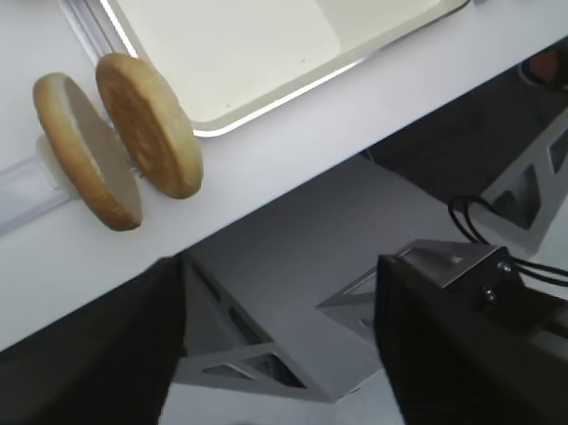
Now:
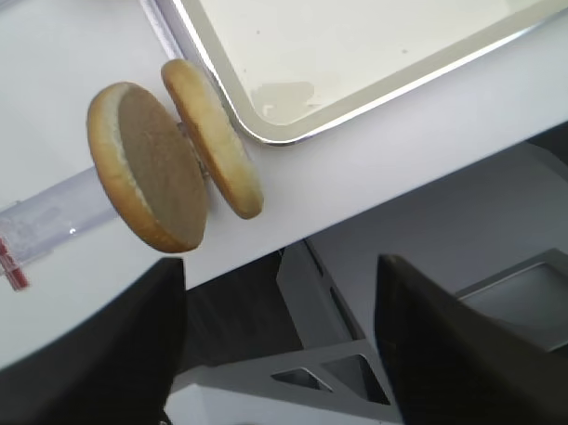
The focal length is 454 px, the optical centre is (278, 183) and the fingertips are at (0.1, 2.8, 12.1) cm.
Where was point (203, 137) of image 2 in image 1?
[153, 111]
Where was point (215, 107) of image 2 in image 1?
[165, 85]
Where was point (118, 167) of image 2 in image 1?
[73, 137]
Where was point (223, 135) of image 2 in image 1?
[174, 109]
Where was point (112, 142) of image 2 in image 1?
[66, 115]
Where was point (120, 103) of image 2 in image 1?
[65, 86]
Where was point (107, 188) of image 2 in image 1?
[62, 157]
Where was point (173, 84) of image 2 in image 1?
[119, 69]
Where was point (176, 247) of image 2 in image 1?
[124, 220]
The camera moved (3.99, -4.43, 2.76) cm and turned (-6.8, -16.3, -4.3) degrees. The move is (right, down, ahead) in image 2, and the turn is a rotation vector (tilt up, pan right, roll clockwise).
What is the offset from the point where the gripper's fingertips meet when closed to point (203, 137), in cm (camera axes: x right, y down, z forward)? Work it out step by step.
Same point in image 1: (153, 111)
Lens distortion: small
Corrected for the turn = (153, 111) rotated by (6.8, 16.3, 4.3) degrees = (291, 53)
Shift in x = 291 − 203 = 88 px
Pixels from centre = 291 − 278 = 13 px
Depth = (focal length × move right − pixels from centre × move ahead) ÷ shift = (454 × 3.99 − 13 × 2.76) ÷ 88 = (1811.46 − 35.88) ÷ 88 = 1775.58 ÷ 88 = 20.2 cm
Right of the camera = (x − centre x) × depth ÷ focal length = (203 − 278) × 20.2 ÷ 454 = -3.3 cm
Down from the camera = (y − centre y) × depth ÷ focal length = (137 − 183) × 20.2 ÷ 454 = -2.0 cm
From the fingertips = (right, down, depth) − fingertips = (-3.3, -2.0, 20.2) − (0.1, 2.8, 12.1) = (-3.4, -4.8, 8.1) cm
If I closed now, would that point be between the fingertips? no
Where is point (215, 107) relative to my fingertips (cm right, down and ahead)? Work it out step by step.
Same point in image 1: (165, 85)
Lens distortion: small
Corrected for the turn = (165, 85) rotated by (6.8, 16.3, 4.3) degrees = (305, 27)
Shift in x = 305 − 215 = 90 px
Pixels from centre = 305 − 278 = 27 px
Depth = (focal length × move right − pixels from centre × move ahead) ÷ shift = (454 × 3.99 − 27 × 2.76) ÷ 90 = (1811.46 − 74.52) ÷ 90 = 1736.94 ÷ 90 = 19.3 cm
Right of the camera = (x − centre x) × depth ÷ focal length = (215 − 278) × 19.3 ÷ 454 = -2.7 cm
Down from the camera = (y − centre y) × depth ÷ focal length = (107 − 183) × 19.3 ÷ 454 = -3.2 cm
From the fingertips = (right, down, depth) − fingertips = (-2.7, -3.2, 19.3) − (0.1, 2.8, 12.1) = (-2.8, -6.0, 7.2) cm
If I closed now, would that point be between the fingertips? no
